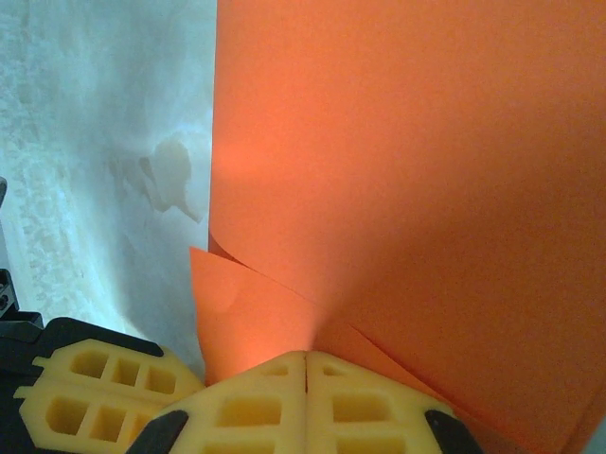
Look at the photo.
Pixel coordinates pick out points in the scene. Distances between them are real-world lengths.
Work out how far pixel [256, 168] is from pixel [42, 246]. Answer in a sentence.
The direct distance between pixel [256, 168] and pixel [42, 246] works out to 32.4 cm.

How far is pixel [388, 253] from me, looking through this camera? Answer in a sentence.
Seen from the camera, pixel [388, 253] lies at a depth of 7.3 cm.

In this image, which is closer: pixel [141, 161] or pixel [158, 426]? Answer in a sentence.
The nearer to the camera, of pixel [141, 161] and pixel [158, 426], is pixel [158, 426].

